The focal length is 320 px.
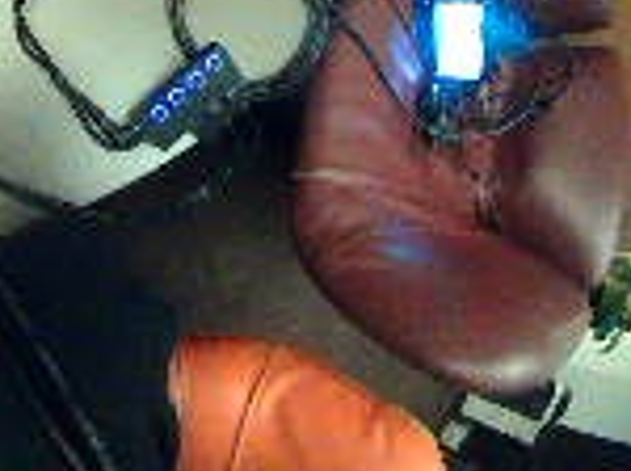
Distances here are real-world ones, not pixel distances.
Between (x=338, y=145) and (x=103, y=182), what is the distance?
0.23 meters

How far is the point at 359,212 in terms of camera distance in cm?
33.3

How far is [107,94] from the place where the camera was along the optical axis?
0.683 ft

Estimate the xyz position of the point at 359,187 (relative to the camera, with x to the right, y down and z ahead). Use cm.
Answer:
(4.8, -5.1, 33.8)

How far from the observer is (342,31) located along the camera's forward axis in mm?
318

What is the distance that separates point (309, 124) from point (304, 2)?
141mm

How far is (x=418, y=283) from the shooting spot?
0.29 meters

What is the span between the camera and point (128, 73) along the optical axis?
0.694 feet

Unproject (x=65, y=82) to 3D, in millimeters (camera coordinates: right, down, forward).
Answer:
(-189, -102, 176)

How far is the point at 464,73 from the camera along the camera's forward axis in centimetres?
39.0

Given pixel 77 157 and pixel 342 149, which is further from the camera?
pixel 342 149

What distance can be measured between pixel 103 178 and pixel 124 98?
71 millimetres

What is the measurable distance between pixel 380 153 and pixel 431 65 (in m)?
0.17

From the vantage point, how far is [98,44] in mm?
186

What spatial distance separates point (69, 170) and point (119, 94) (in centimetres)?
7.6

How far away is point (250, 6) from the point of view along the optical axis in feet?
0.82

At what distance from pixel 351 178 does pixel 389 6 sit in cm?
24.4

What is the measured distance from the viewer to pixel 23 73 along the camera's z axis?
0.525 ft

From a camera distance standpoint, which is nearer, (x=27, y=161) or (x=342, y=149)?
(x=27, y=161)

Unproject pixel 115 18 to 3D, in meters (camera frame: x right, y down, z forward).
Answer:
(-0.164, -0.164, 0.185)
